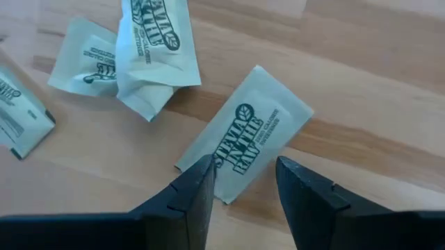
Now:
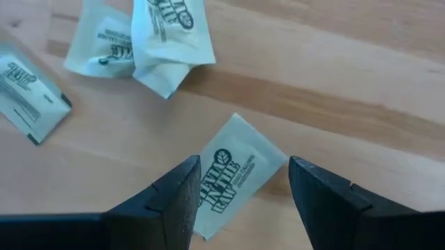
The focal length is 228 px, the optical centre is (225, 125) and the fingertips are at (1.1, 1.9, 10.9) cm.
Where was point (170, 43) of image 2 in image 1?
[155, 64]
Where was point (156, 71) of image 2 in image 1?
[139, 93]
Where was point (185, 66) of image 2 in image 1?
[169, 88]
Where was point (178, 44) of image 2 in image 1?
[163, 66]
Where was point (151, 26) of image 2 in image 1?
[136, 47]
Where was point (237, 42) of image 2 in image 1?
[225, 64]
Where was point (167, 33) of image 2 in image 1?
[151, 55]
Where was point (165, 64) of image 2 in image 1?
[149, 86]
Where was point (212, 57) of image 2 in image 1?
[198, 79]
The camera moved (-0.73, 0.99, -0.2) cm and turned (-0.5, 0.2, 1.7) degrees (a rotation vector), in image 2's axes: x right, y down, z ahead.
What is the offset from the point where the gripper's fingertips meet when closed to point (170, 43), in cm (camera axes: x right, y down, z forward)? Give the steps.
Match in image 1: (155, 64)
Lens distortion: small
Without the rotation = (155, 64) rotated by (0.5, -0.2, -1.7) degrees = (152, 64)
Disparity in y = 64 − 43 = 21 px
Pixels from centre = 64 − 125 = -61 px
Depth = (focal length × move down − pixels from centre × move ahead) ÷ disparity = (228 × 0.99 − (-61) × (-0.2)) ÷ 21 = (225.72 − 12.2) ÷ 21 = 213.52 ÷ 21 = 10.2 cm
Right of the camera = (x − centre x) × depth ÷ focal length = (170 − 225) × 10.2 ÷ 228 = -2.5 cm
Down from the camera = (y − centre y) × depth ÷ focal length = (43 − 125) × 10.2 ÷ 228 = -3.7 cm
Offset = (right, down, depth) − fingertips = (-2.5, -3.7, 10.2) − (1.1, 1.9, 10.9) = (-3.6, -5.6, -0.7) cm
Would closing now pinch that exact spot? no
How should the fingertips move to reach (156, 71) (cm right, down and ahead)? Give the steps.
Match in image 1: (139, 93)
Lens distortion: small
Without the rotation = (139, 93) rotated by (0.5, -0.2, -1.7) degrees = (137, 94)
Disparity in y = 94 − 71 = 23 px
Pixels from centre = 94 − 125 = -31 px
Depth = (focal length × move down − pixels from centre × move ahead) ÷ disparity = (228 × 0.99 − (-31) × (-0.2)) ÷ 23 = (225.72 − 6.2) ÷ 23 = 219.52 ÷ 23 = 9.5 cm
Right of the camera = (x − centre x) × depth ÷ focal length = (156 − 225) × 9.5 ÷ 228 = -2.9 cm
Down from the camera = (y − centre y) × depth ÷ focal length = (71 − 125) × 9.5 ÷ 228 = -2.2 cm
Offset = (right, down, depth) − fingertips = (-2.9, -2.2, 9.5) − (1.1, 1.9, 10.9) = (-4.0, -4.1, -1.4) cm
Would closing now pinch that exact spot? no
